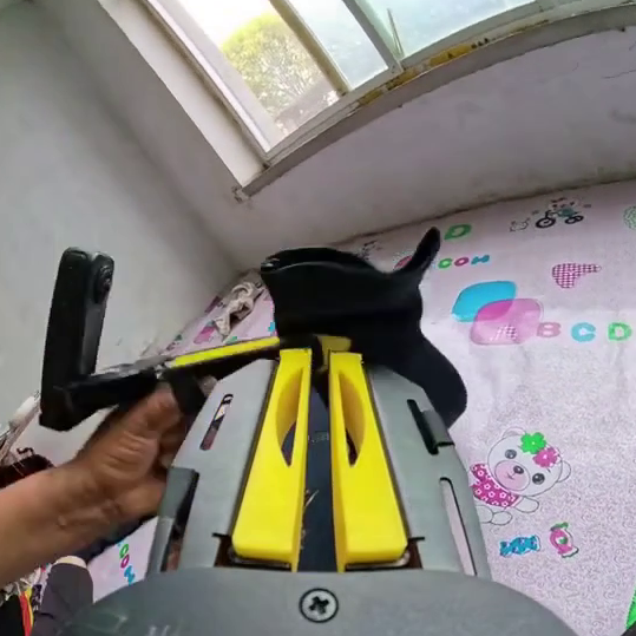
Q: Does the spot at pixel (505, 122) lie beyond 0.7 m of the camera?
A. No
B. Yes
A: B.
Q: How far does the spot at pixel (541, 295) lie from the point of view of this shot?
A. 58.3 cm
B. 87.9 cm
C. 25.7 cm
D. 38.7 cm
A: B.
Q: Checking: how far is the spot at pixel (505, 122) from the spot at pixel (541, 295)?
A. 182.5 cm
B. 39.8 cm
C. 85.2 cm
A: C.
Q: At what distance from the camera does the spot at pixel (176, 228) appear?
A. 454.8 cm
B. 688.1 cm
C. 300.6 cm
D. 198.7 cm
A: C.
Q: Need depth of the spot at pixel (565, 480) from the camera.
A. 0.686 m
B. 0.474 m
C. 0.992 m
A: B.
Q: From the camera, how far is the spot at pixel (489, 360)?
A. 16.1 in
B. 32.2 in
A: B.
